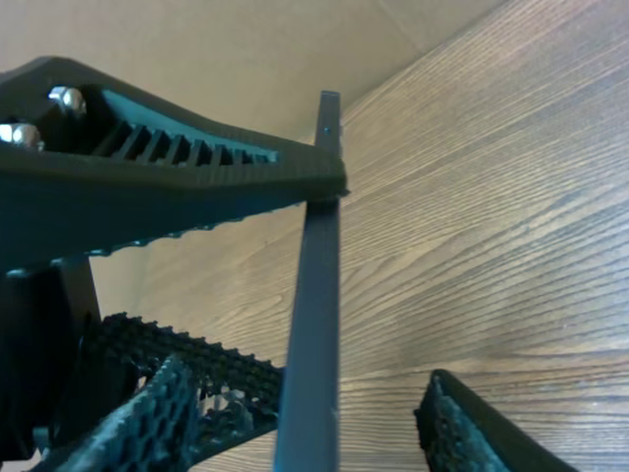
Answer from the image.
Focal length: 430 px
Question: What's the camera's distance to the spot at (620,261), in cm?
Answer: 31.0 cm

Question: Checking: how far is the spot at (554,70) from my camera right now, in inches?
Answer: 15.6 in

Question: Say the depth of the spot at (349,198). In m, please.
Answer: 0.547 m

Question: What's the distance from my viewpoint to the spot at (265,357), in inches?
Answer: 22.1 in

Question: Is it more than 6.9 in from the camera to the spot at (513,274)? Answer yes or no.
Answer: yes

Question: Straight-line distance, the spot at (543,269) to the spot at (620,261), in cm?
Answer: 5.4 cm

